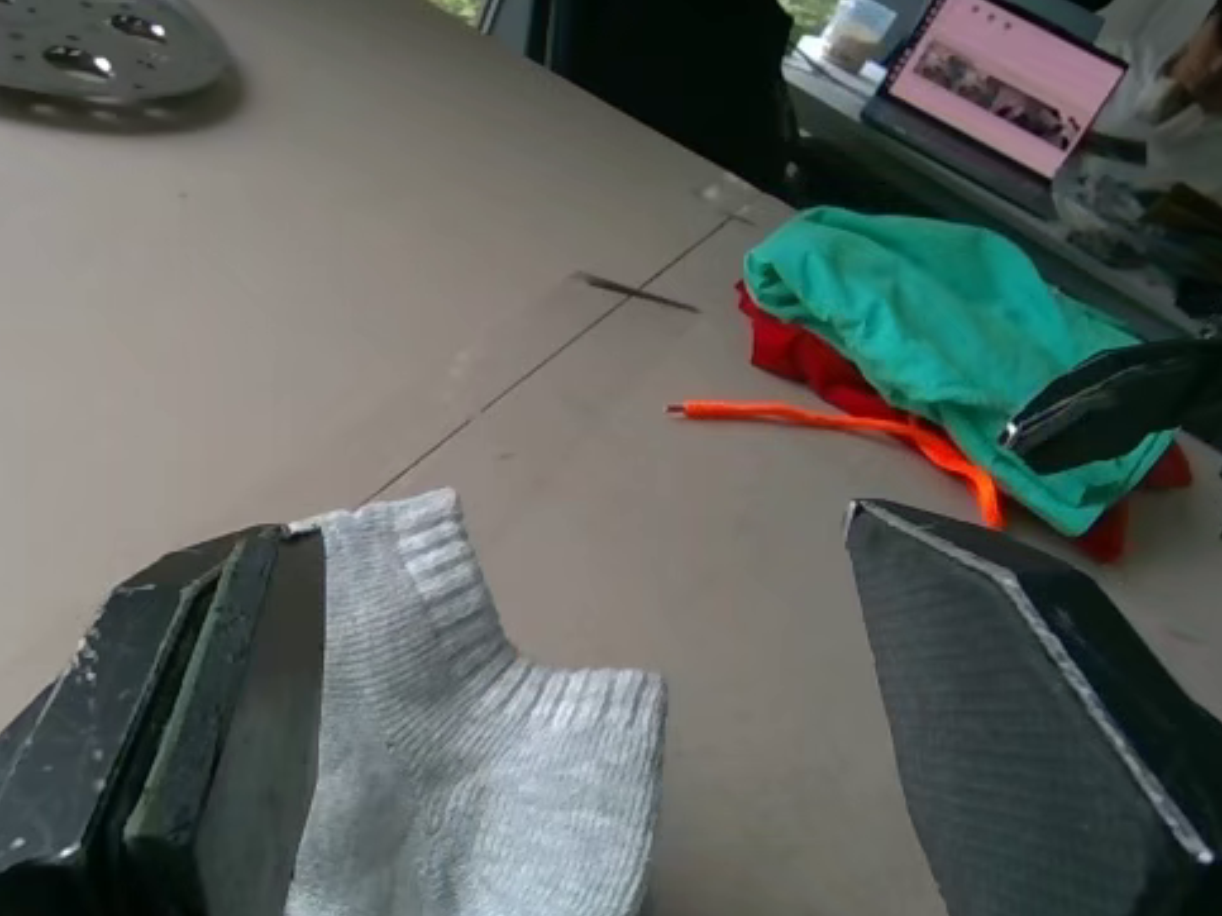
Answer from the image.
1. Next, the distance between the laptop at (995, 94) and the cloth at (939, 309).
1100mm
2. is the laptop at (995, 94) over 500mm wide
nope
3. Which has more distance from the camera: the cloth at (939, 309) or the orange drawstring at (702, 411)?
the cloth
